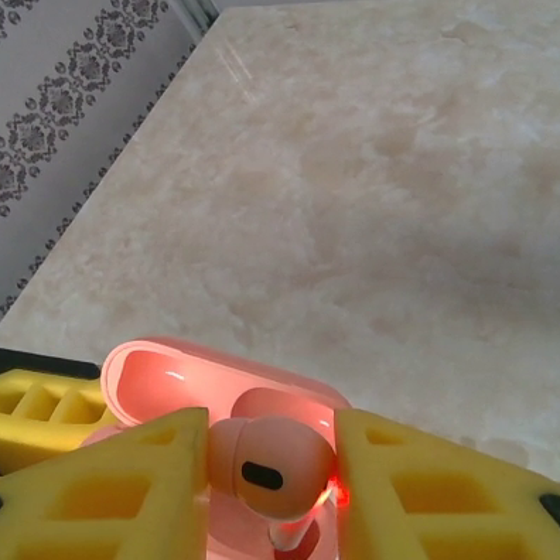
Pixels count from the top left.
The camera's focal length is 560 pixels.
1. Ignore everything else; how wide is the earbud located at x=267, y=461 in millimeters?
19 mm.
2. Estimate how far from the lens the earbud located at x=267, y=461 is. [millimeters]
86 mm.
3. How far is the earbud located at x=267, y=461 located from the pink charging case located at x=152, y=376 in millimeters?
50 mm.
